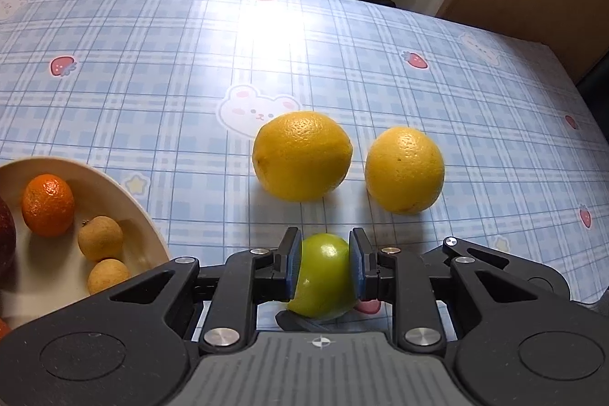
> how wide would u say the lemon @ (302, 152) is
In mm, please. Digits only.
59
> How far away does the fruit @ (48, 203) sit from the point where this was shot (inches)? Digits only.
5.7
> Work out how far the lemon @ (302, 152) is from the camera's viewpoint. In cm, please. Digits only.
18.4
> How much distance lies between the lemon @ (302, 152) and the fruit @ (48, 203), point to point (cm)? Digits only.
15.2
